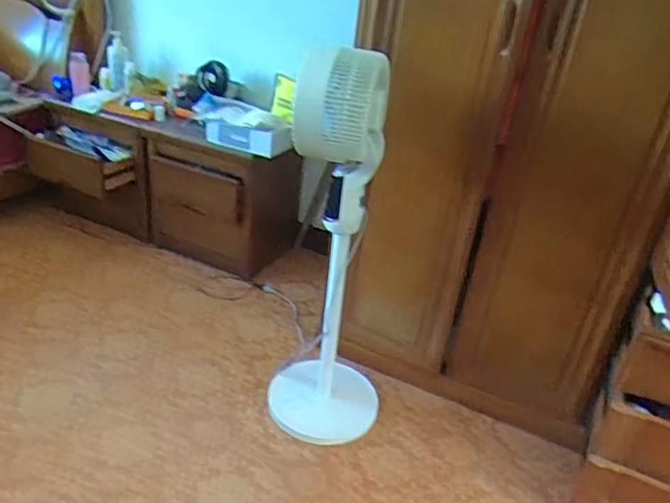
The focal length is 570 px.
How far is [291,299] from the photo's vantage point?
7.000 feet

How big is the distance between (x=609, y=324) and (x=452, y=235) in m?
0.453

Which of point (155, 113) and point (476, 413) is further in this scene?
point (155, 113)

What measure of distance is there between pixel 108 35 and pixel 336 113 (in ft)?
5.355

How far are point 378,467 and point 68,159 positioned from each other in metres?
1.652

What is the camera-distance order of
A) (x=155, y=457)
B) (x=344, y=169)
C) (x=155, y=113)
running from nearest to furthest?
1. (x=344, y=169)
2. (x=155, y=457)
3. (x=155, y=113)

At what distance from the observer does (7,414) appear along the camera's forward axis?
4.842 ft

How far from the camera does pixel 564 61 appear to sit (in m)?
1.219

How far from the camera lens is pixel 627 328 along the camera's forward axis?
1.459 meters

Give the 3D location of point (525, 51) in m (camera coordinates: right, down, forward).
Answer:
(0.442, -0.462, 1.311)

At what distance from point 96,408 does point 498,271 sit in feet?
3.782

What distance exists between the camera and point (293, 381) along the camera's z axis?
1.657 metres

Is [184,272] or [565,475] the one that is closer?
[565,475]

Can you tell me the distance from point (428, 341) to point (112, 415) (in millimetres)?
921

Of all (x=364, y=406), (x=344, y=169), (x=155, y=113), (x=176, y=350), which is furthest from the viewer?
(x=155, y=113)

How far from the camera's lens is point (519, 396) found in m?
1.653

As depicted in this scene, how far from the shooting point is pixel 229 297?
81.66 inches

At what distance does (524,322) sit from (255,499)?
0.868 meters

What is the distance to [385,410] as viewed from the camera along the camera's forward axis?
5.361ft

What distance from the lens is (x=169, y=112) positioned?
84.39 inches

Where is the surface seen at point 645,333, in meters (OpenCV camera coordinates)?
(0.644, 0.169, 1.173)

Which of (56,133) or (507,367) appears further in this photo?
(56,133)

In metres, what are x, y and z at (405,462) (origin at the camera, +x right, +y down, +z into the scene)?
(0.187, 0.560, 1.502)
